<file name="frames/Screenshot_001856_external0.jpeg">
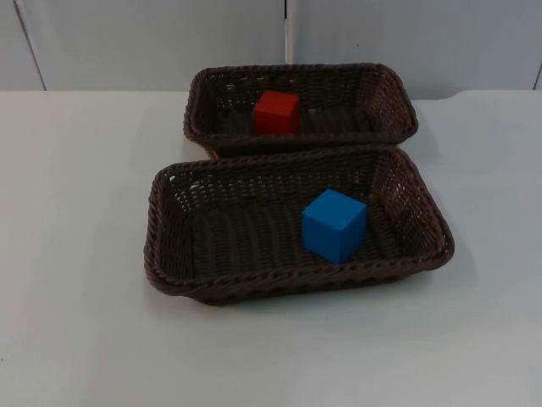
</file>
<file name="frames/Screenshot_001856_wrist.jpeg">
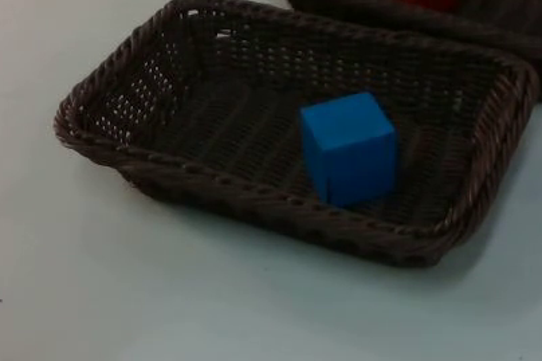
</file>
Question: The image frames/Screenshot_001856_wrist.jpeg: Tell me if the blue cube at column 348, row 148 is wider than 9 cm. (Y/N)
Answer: N

